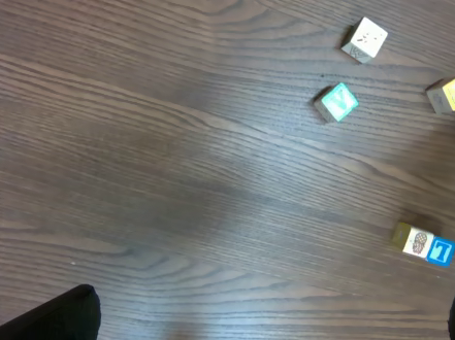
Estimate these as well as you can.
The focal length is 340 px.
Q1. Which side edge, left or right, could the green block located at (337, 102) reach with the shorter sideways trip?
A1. right

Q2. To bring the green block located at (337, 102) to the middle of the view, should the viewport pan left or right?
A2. right

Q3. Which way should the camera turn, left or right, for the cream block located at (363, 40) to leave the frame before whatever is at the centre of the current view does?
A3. left

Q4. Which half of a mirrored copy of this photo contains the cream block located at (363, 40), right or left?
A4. left

